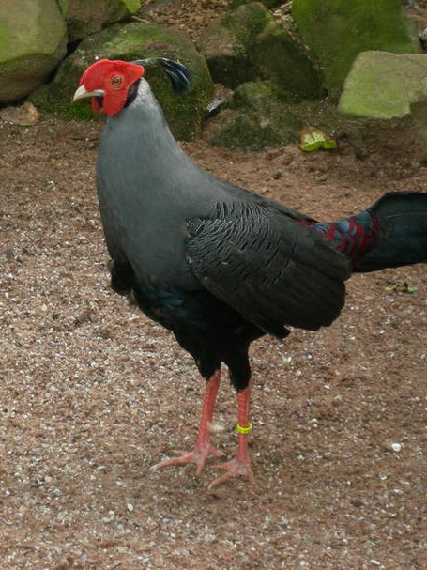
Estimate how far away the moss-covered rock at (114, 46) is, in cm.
501.6
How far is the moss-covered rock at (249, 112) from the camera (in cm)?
496.2
